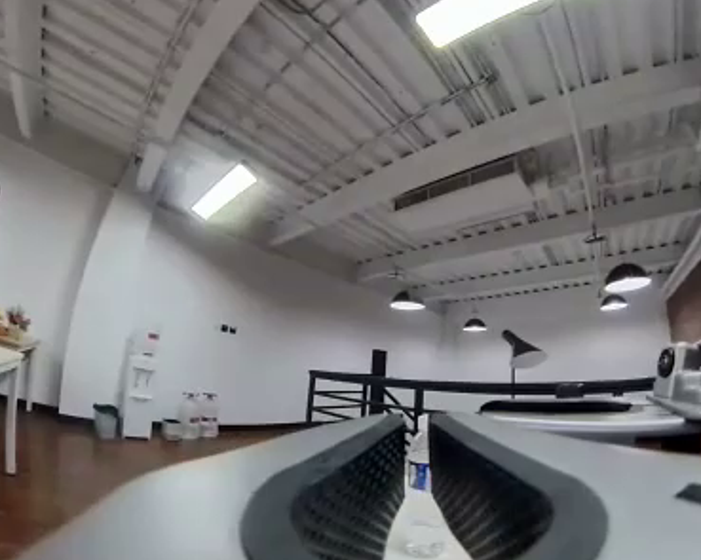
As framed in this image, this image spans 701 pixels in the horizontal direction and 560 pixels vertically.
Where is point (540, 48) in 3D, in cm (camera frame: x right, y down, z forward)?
(109.6, -144.6, 119.8)

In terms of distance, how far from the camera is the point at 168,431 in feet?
8.513

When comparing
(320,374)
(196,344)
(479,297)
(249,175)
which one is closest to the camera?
(249,175)

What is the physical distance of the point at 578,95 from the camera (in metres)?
1.338

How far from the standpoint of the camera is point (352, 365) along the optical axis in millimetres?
4820

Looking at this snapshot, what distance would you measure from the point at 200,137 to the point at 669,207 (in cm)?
495.2

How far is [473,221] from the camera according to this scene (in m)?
3.197

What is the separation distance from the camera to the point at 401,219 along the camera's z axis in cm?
294.8

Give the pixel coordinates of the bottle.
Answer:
[418, 488]

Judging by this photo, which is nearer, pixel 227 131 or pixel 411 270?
pixel 227 131

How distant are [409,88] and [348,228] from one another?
235.3 centimetres

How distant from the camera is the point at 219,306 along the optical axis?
137.77 inches

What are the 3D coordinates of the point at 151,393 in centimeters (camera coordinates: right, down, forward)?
(-201.8, 112.0, 257.7)

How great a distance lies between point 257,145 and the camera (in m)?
2.544

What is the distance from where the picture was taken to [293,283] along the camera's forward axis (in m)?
4.272

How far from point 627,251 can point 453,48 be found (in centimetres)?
435.4

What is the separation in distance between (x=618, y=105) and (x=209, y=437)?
15.371 ft

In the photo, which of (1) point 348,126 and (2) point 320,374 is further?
(2) point 320,374
